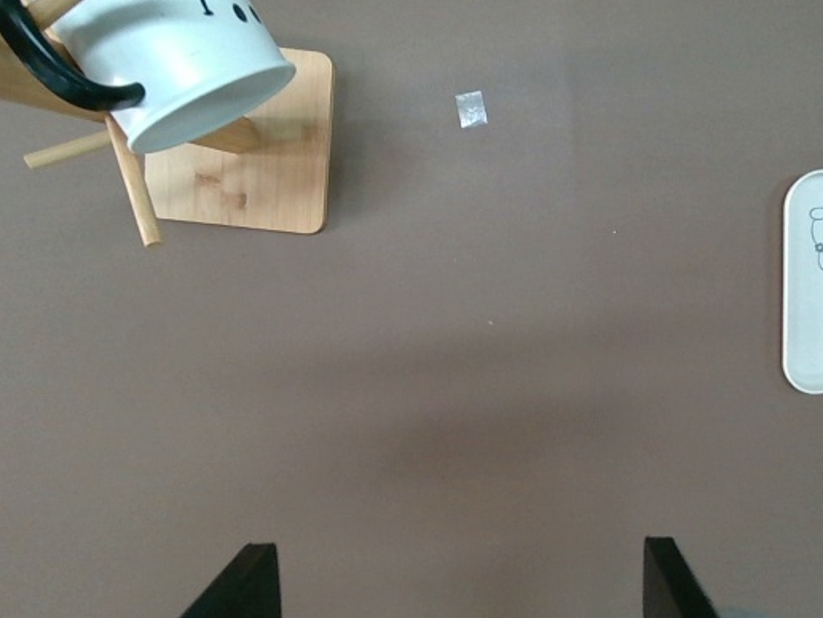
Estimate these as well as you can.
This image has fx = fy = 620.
Say how far the tool tip is from the white smiley cup at (181, 43).

26.3 centimeters

